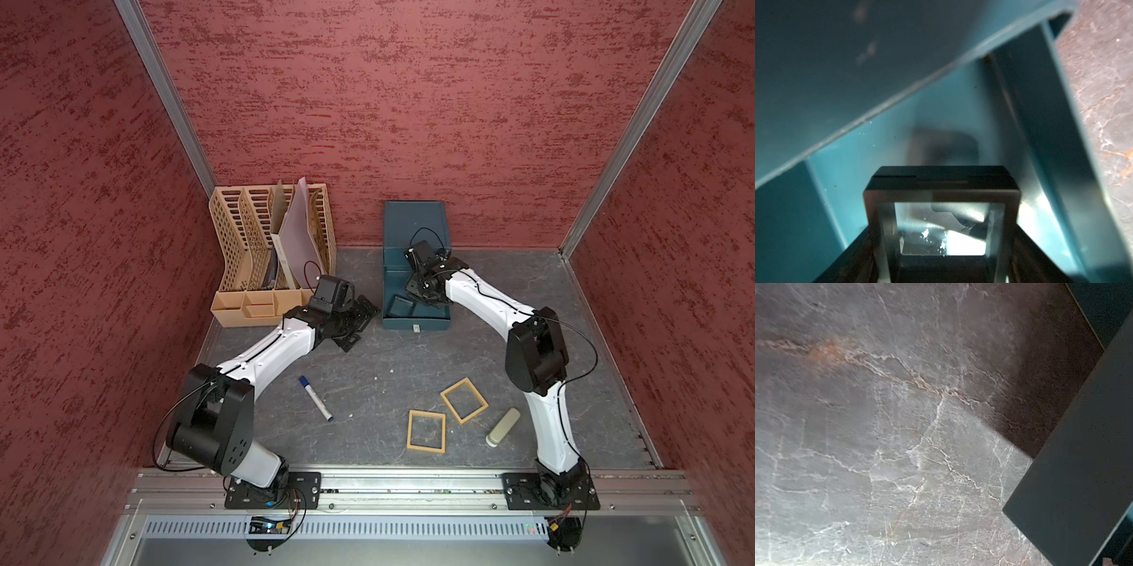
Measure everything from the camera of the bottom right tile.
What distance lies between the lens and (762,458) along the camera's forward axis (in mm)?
158

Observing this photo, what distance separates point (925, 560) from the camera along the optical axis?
21.0 cm

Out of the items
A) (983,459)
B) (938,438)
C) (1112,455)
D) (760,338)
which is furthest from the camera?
(983,459)

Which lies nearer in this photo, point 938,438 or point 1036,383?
point 938,438

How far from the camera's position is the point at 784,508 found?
0.166 meters

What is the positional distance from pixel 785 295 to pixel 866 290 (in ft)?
0.107

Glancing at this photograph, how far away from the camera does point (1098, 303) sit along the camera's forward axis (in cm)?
21.0

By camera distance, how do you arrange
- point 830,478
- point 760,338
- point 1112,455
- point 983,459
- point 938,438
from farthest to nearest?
point 983,459 → point 938,438 → point 830,478 → point 760,338 → point 1112,455

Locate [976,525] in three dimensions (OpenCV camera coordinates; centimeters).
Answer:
(2.5, 7.4, 22.7)

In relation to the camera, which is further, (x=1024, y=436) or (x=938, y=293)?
(x=1024, y=436)

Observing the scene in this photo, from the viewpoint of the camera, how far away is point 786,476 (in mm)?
163

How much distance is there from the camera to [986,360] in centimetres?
20.3

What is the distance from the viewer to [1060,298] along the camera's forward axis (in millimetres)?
223

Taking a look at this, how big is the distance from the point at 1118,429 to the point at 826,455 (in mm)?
144

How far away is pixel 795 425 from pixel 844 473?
0.103 feet

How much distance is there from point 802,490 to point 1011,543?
166 millimetres

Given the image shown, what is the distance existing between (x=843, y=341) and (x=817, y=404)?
30 mm

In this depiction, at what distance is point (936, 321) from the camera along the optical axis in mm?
183

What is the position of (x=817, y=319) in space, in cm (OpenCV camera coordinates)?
(-5.3, -4.2, 15.8)

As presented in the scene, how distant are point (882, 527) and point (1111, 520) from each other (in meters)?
0.135

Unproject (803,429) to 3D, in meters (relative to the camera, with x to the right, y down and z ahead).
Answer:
(-0.063, 0.004, 0.163)

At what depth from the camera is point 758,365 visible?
15.2 centimetres

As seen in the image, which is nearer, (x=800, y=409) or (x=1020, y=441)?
(x=800, y=409)
